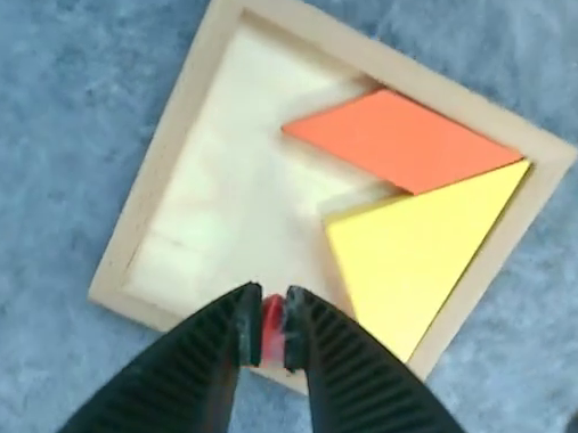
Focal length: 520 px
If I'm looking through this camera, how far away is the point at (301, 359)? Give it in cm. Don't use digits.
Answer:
Eleven centimetres.
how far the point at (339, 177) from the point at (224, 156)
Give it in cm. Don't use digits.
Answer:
Four centimetres.
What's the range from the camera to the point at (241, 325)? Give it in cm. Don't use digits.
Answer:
Eleven centimetres.
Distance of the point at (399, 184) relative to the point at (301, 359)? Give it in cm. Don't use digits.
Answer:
Nine centimetres.
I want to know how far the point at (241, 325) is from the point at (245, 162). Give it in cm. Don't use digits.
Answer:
Eight centimetres.
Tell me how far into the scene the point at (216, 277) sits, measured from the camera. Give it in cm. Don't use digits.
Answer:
Nineteen centimetres.
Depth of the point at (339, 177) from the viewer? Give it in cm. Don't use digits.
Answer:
Eighteen centimetres.
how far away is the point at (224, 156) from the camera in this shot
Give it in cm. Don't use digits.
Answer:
Eighteen centimetres.
